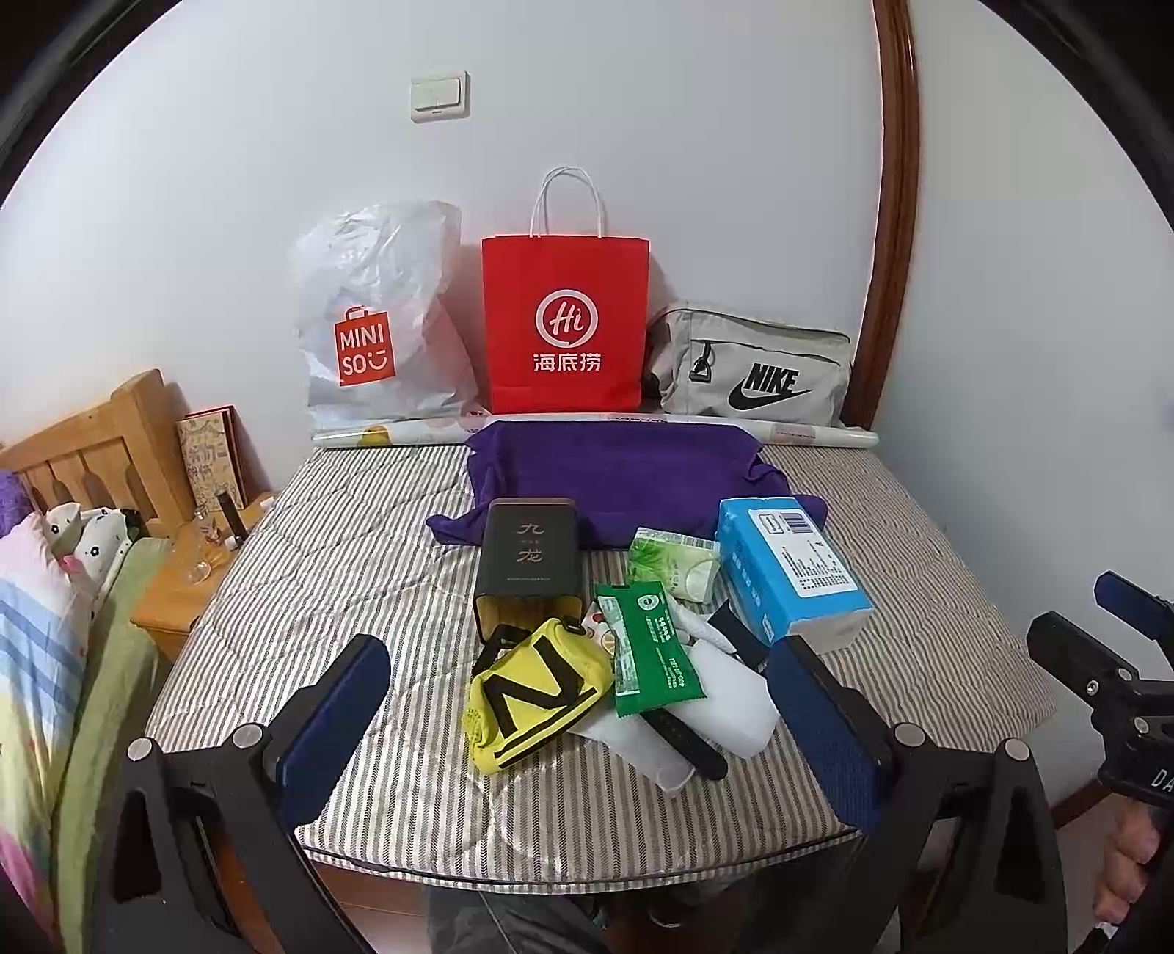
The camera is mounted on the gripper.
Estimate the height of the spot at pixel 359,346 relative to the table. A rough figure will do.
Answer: Its height is 15 cm.
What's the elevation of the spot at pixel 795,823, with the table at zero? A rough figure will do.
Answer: Its height is 0 cm.
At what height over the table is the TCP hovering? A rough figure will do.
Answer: I'd estimate 19 cm.
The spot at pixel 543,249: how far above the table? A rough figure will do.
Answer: It's 26 cm up.
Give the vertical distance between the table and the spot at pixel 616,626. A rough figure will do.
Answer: It's 5 cm up.
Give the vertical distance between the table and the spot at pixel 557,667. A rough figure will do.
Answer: Its height is 5 cm.
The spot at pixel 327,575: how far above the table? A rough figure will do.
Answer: Its height is 0 cm.
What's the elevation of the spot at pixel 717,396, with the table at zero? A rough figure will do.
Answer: It's 6 cm up.
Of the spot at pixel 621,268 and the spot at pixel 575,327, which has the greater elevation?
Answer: The spot at pixel 621,268 is higher.
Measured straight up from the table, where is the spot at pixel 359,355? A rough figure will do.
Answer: Its height is 14 cm.
